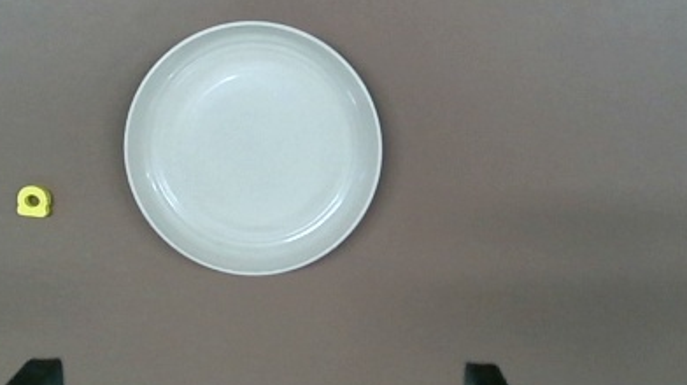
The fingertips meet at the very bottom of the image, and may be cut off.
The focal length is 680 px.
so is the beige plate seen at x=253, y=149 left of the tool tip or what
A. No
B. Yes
B
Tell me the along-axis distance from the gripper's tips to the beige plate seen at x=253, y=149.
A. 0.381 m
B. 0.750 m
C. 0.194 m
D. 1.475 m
A
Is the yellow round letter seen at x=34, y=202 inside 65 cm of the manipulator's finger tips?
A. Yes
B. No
A
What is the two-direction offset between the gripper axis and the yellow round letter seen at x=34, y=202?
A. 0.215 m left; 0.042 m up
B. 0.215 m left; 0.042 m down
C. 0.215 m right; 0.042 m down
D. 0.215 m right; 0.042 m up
B
